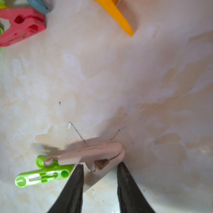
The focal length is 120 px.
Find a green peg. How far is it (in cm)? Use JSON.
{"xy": [44, 175], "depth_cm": 10.8}
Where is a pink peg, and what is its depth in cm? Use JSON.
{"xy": [90, 154], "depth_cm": 9.3}
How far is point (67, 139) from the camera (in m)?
0.12
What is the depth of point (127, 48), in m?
0.08
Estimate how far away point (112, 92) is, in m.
0.09
